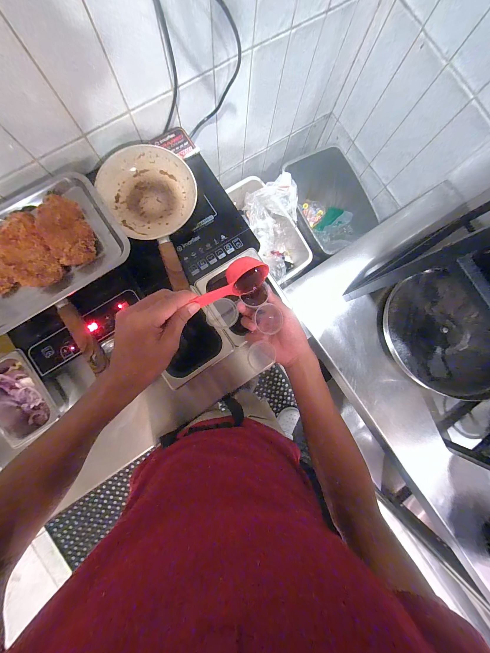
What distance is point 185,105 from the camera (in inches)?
20.39

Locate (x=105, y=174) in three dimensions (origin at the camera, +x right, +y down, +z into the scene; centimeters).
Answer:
(-29.4, -32.1, 48.6)

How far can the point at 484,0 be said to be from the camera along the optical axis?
45.3 cm

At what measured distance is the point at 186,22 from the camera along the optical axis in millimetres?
399

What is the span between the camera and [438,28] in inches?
20.64

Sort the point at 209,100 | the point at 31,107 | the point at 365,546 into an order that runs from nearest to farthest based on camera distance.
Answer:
the point at 365,546, the point at 31,107, the point at 209,100

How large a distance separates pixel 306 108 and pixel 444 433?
107.1cm

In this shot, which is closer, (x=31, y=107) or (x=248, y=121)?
(x=31, y=107)

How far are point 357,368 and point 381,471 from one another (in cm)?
96.5

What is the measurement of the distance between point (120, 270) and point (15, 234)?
17.1 centimetres

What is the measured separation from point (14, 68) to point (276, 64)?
0.543m

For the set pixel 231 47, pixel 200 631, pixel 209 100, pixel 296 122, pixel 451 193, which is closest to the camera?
pixel 200 631

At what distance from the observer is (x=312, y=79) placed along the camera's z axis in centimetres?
66.2

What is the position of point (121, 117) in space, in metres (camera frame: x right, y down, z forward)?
(-0.250, -0.424, 0.466)

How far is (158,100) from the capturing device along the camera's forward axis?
479 mm

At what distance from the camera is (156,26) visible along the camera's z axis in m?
0.381

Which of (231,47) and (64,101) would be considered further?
(231,47)

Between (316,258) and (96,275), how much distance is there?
28.15 inches

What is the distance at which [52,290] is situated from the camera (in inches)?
17.33

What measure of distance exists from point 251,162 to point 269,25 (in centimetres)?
36.1

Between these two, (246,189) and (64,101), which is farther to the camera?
(246,189)

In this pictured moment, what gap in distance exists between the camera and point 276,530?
1.161 feet

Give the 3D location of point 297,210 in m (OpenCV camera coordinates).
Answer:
(0.199, -0.435, 0.863)
